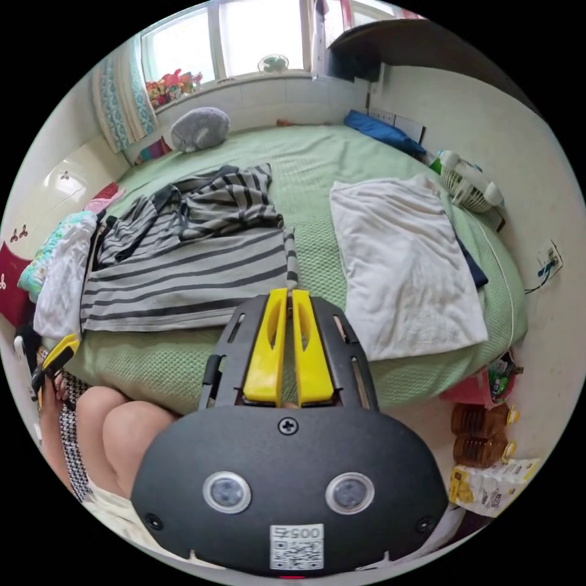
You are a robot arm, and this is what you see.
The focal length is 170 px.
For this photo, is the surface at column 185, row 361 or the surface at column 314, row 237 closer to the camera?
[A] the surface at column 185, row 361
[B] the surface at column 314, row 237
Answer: [A] the surface at column 185, row 361
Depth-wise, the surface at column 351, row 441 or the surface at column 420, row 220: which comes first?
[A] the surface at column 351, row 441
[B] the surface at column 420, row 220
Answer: [A] the surface at column 351, row 441
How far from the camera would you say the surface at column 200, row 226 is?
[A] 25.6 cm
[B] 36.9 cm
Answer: [A] 25.6 cm
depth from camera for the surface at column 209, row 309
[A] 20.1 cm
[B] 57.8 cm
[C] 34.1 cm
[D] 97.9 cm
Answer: [A] 20.1 cm
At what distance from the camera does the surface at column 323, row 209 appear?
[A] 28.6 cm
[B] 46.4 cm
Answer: [A] 28.6 cm
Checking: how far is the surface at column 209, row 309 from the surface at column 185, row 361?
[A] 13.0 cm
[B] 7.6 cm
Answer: [B] 7.6 cm
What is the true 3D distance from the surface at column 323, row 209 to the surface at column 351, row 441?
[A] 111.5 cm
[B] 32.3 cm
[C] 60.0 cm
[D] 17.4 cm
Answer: [B] 32.3 cm
